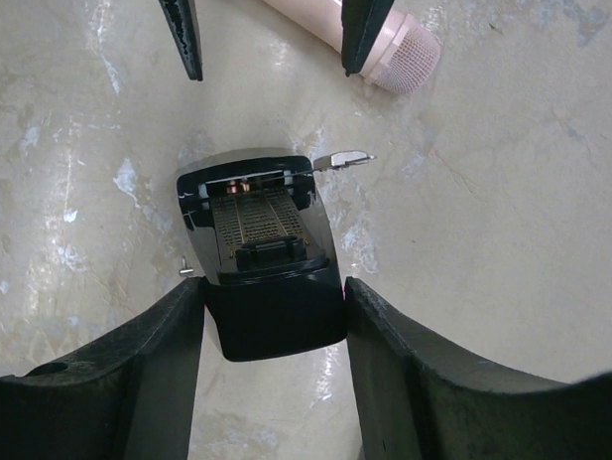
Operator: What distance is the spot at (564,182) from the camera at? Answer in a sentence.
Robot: The spot at (564,182) appears at a camera distance of 35.6 cm.
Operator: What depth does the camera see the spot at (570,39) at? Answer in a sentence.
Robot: The spot at (570,39) lies at roughly 34.2 cm from the camera.
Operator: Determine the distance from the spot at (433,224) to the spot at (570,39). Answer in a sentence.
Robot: The distance of the spot at (433,224) from the spot at (570,39) is about 17.6 cm.
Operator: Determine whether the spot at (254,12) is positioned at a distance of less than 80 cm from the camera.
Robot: yes
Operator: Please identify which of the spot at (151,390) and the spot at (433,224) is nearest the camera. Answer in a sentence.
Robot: Looking at the spot at (151,390) and the spot at (433,224), what sits nearer the lens is the spot at (151,390).
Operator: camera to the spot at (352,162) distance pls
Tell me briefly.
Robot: The spot at (352,162) sits 32.3 cm from the camera.
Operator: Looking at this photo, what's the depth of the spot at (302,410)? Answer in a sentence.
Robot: Relative to the camera, the spot at (302,410) sits at a depth of 34.0 cm.
